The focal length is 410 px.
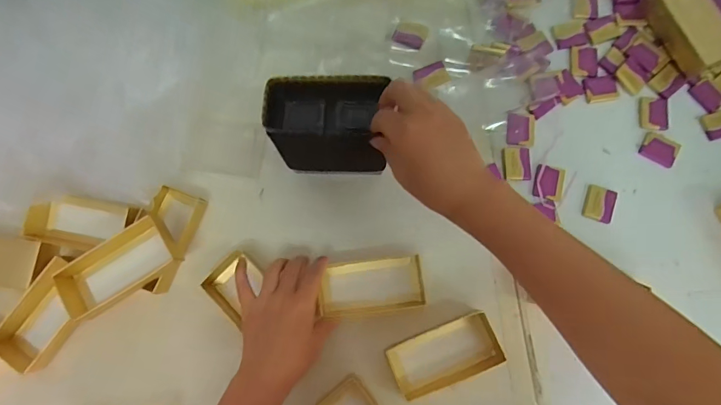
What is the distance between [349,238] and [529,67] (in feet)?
1.006

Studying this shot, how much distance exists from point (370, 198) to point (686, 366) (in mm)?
311

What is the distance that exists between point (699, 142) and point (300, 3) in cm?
52.2

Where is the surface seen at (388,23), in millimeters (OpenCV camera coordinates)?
(36, -232, 526)

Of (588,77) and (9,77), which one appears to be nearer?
(9,77)

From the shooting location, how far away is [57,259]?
1.498ft

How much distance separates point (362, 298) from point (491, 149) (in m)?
0.235

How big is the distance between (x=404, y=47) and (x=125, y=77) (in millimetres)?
319

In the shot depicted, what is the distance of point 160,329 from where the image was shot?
474mm

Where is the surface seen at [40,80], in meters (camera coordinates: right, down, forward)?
(-0.337, -0.128, 0.428)

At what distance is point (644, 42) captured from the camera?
0.506 metres

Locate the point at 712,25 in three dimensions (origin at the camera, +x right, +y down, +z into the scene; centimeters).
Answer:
(42.3, -21.2, 48.8)

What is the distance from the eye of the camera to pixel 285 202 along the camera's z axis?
484 mm

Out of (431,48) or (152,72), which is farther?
(431,48)

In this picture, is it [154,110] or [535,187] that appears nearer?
[154,110]

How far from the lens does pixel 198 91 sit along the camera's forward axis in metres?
0.459

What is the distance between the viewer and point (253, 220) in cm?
48.6

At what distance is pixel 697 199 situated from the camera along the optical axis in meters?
0.473

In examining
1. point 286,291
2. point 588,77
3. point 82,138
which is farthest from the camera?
point 588,77

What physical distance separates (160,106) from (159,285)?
0.633 ft

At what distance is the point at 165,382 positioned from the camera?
1.533ft

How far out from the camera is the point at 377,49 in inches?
20.21

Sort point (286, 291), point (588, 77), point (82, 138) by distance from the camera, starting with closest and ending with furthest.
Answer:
point (286, 291)
point (82, 138)
point (588, 77)
